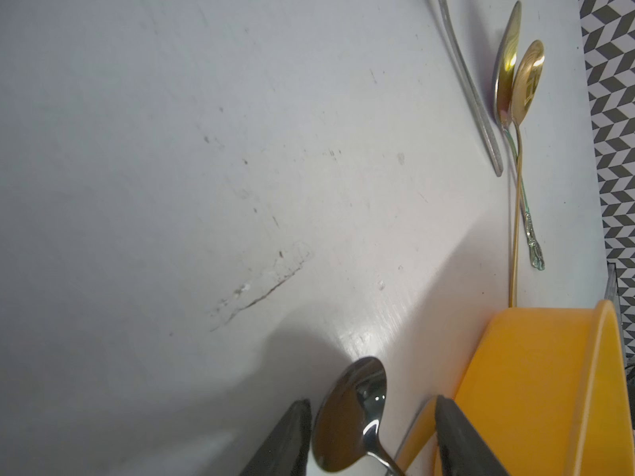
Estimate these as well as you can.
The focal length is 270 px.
> What's the camera depth reading for the point at [303, 360]? Give it in m. Format: JSON
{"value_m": 0.104}
> Could you tell me how far apart the point at [362, 440] and the point at [339, 233] really are? Give it in m. Format: JSON
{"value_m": 0.078}
> The point at [173, 32] or the point at [339, 233]: which one is farther away from the camera? Format: JSON
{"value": "point at [339, 233]"}
> For this image, is the point at [496, 404] less than 0.08 m away from the camera? Format: JSON
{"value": false}
> Along the viewing direction, how far away is the point at [484, 399]? Give it in m. Format: JSON
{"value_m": 0.127}
> The point at [216, 263]: more than 0.2 m from the lens or not? Format: JSON
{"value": false}
> Find the distance between the point at [303, 360] and the point at [496, 404]. Give it in m. Format: JSON
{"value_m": 0.105}
